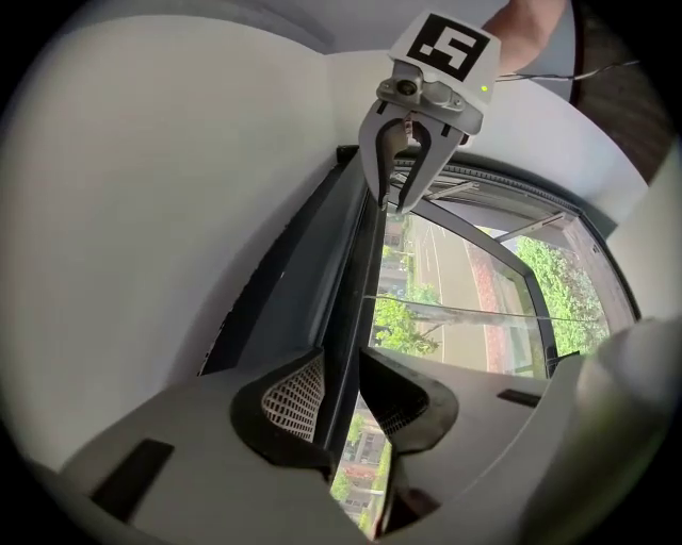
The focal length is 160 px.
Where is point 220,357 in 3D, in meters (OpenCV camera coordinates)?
(-0.110, 0.079, 0.117)

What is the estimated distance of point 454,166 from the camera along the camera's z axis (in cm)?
32.6

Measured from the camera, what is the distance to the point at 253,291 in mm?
147

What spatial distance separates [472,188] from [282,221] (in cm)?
50.9

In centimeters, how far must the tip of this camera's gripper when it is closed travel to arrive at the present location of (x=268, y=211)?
17.6

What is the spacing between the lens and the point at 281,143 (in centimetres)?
17.1

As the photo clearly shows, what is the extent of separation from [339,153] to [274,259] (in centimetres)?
34.8

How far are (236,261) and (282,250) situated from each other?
51 mm

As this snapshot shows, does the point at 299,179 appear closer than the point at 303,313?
No

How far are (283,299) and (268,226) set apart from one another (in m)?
0.117

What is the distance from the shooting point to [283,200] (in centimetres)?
20.8

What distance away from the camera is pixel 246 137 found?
0.397 ft

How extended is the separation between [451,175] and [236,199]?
0.490m

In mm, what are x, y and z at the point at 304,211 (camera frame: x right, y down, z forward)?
(-55, -92, 233)

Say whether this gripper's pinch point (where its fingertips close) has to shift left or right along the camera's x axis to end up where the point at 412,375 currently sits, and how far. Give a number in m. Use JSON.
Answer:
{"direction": "right", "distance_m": 0.023}

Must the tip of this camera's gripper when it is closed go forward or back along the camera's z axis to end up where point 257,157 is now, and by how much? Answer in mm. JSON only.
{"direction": "forward", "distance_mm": 33}

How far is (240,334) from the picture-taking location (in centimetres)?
12.4

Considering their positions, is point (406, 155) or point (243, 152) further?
point (406, 155)

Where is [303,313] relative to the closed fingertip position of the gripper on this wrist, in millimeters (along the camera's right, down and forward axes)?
(-34, -24, 0)

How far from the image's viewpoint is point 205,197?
0.102m

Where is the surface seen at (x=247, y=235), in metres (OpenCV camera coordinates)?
(-0.100, -0.039, 0.159)

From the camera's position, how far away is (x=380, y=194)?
14.2 centimetres

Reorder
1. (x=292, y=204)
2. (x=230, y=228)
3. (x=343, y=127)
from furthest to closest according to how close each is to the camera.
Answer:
(x=343, y=127), (x=292, y=204), (x=230, y=228)

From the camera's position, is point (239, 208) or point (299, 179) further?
point (299, 179)

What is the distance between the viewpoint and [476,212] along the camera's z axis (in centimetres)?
40.3

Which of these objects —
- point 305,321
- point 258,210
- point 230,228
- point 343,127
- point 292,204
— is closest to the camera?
point 305,321

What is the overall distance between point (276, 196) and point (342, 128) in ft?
1.157
